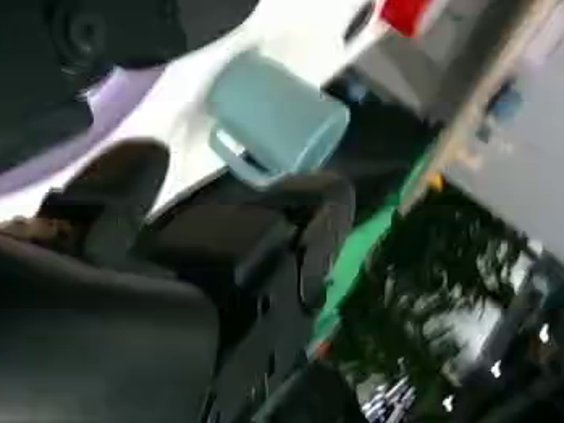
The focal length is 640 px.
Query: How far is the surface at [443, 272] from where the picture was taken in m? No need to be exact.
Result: 4.3 meters
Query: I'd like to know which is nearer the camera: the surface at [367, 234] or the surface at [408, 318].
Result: the surface at [367, 234]
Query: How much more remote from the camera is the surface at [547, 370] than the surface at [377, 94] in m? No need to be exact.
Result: 3.5 meters
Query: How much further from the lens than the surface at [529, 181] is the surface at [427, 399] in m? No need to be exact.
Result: 2.1 meters
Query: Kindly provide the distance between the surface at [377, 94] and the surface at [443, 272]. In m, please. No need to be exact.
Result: 3.3 meters
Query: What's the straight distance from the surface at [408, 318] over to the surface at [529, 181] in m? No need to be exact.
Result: 2.2 meters
